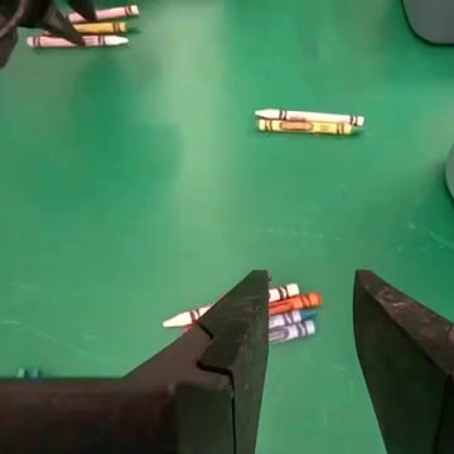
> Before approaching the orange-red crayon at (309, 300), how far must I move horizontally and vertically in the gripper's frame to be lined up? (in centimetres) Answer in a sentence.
To center the orange-red crayon at (309, 300) on the tool axis, the gripper moves 1 centimetre right and 9 centimetres down.
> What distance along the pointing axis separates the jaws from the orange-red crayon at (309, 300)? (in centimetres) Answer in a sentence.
Along the tool axis, the orange-red crayon at (309, 300) sits beyond the tool tip by 15 centimetres.
